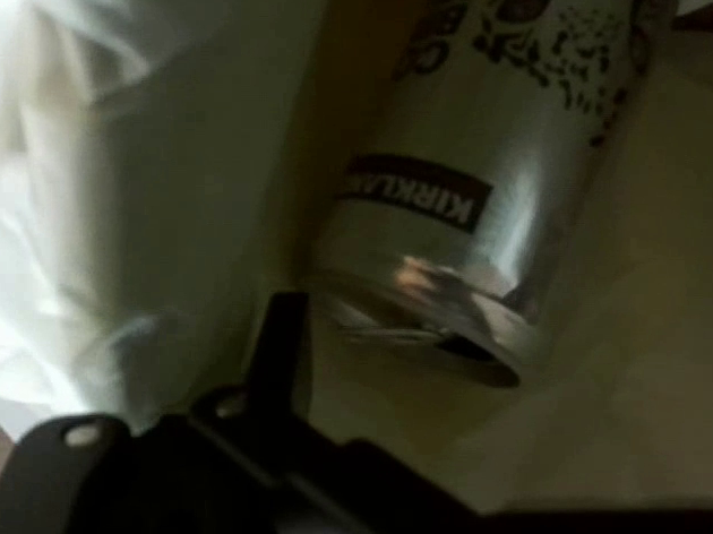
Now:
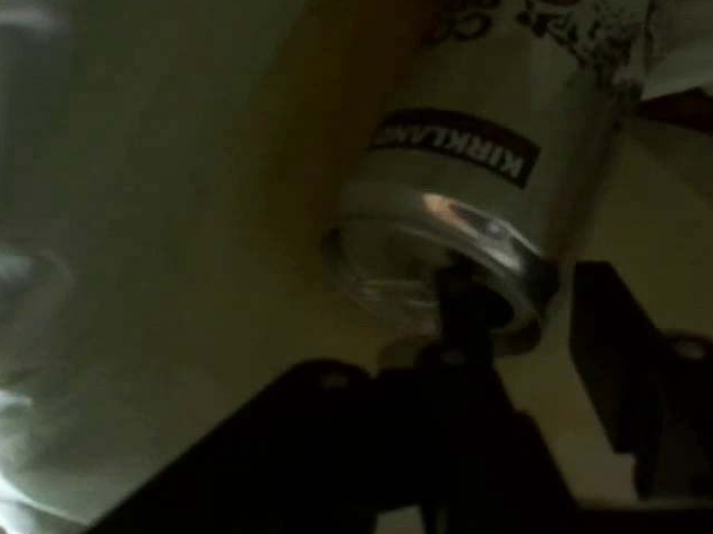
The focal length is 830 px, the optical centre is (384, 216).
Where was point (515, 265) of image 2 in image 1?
moved
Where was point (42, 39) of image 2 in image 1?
[149, 121]
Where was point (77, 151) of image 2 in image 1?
[185, 207]
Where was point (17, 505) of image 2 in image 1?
hidden
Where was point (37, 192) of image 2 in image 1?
[159, 255]
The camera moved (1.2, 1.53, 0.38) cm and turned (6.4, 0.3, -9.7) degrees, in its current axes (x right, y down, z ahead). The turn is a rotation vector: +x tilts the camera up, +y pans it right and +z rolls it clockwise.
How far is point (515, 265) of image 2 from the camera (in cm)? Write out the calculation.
Match in image 1: it moved, so can't triangulate
Estimated depth ~ 15.6 cm
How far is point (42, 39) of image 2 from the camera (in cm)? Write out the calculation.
Match in image 1: (149, 121)
Lens distortion: small
Corrected for the turn = (149, 121) rotated by (-6.4, -0.3, 9.7) degrees = (158, 175)
Parallax in y = 175 - 39 = 136 px
Pixels from centre = 175 - 216 = -41 px
Depth = (focal length * move down - pixels from centre * move ahead) / parallax = (830 * 1.53 - (-41) * 0.38) / 136 = (1269.9 - (-15.58)) / 136 = 1285.48 / 136 = 9.5 cm
